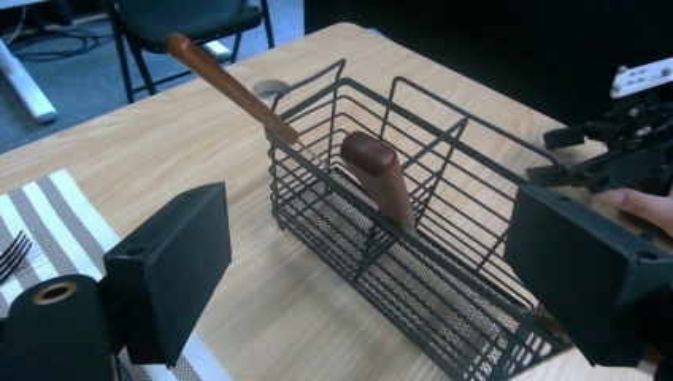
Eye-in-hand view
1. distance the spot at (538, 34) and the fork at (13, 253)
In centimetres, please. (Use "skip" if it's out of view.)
133.1 centimetres.
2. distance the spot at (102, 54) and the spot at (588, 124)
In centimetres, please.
188.2 centimetres.
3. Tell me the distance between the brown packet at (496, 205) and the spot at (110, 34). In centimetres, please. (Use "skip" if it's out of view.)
skip
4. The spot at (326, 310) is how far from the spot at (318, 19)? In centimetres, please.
142.2 centimetres.
